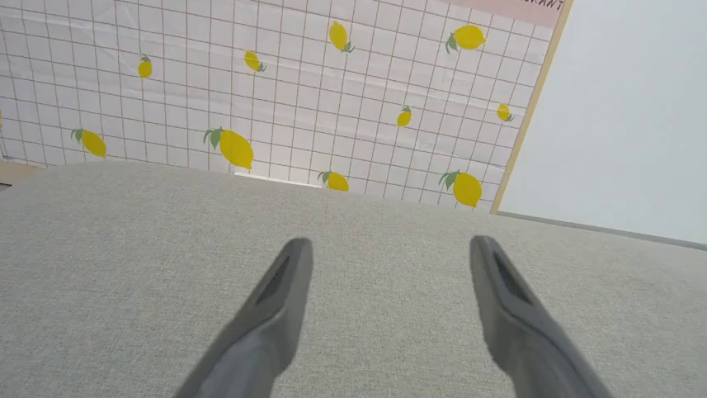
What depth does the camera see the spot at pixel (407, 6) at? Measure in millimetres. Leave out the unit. 865
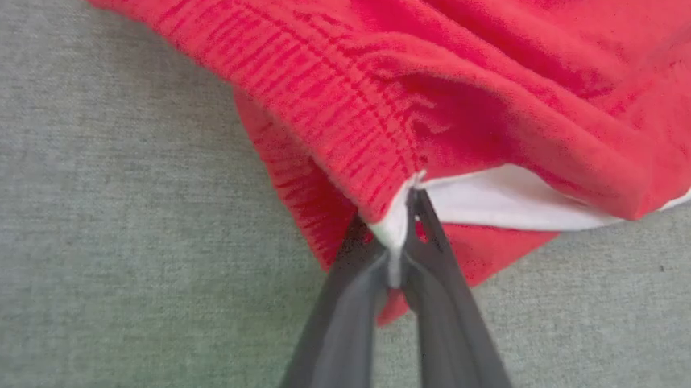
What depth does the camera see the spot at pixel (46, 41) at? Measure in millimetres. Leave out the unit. 118
